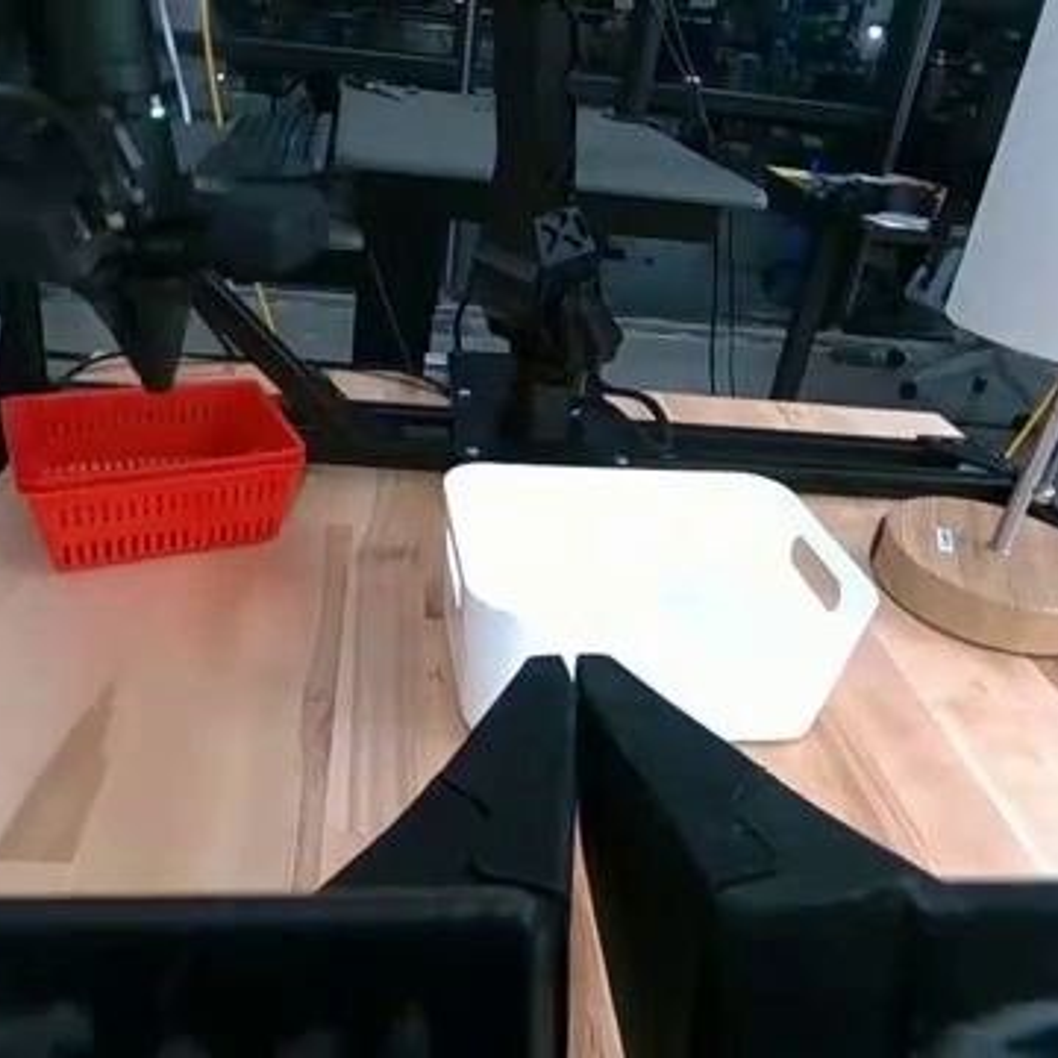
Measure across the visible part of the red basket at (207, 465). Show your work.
Real size ≈ 14.8 cm
Opposite edges: (19, 485), (302, 457)
Size in the image = √((302 − 19)² + (485 − 457)²) = 284 px
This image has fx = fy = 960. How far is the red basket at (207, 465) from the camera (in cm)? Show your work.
Distance from the camera = focal length × real size ÷ size in the image = 960 × 14.8 ÷ 284 = 50.0 cm
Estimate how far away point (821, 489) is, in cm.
73.2
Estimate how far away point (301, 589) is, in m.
0.54
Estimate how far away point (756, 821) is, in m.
0.07
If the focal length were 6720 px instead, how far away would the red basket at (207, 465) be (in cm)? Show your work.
Distance from the camera = focal length × real size ÷ size in the image = 6720 × 14.8 ÷ 284 = 350.2 cm
